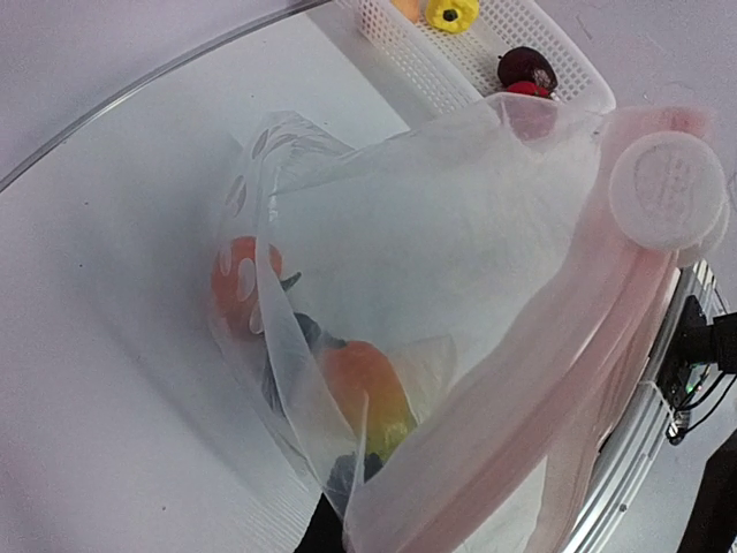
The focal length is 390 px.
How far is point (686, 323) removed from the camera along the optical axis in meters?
0.483

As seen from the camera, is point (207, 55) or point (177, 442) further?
point (207, 55)

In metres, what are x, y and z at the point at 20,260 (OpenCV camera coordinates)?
(-0.344, -0.009, 0.296)

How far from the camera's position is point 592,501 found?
1.236 ft

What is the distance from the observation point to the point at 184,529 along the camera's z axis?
28.0 centimetres

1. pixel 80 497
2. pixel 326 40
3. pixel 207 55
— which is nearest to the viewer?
pixel 80 497

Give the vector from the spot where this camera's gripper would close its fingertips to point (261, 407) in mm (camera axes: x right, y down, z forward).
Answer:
(-85, 70, 235)

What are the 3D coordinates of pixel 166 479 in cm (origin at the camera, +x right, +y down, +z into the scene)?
(-17.2, 18.9, 28.9)

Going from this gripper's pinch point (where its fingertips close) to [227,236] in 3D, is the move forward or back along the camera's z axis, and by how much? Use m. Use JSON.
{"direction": "forward", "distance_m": 0.264}

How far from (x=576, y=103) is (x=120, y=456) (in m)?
0.698

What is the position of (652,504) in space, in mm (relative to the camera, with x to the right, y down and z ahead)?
(444, 353, 399)

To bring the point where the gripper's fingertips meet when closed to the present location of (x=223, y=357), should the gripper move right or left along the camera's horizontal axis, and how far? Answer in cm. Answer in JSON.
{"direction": "left", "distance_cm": 12.0}

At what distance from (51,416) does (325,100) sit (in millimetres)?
445

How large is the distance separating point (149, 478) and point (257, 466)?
4.07 inches

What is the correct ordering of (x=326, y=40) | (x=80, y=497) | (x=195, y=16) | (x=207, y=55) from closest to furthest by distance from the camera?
(x=80, y=497)
(x=195, y=16)
(x=207, y=55)
(x=326, y=40)

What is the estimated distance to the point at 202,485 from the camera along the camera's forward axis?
29.6 centimetres

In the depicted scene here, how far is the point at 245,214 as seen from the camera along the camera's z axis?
0.369 meters

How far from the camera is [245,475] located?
310 mm

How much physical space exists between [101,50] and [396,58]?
34.0cm

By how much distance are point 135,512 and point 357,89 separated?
0.514 metres

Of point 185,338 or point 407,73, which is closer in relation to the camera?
point 185,338

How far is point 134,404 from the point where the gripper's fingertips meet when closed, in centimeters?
29.6

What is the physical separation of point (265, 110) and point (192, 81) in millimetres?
98

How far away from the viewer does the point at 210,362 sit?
1.075 feet

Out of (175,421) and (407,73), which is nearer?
(175,421)

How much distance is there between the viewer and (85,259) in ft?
1.041

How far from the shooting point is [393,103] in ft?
1.467
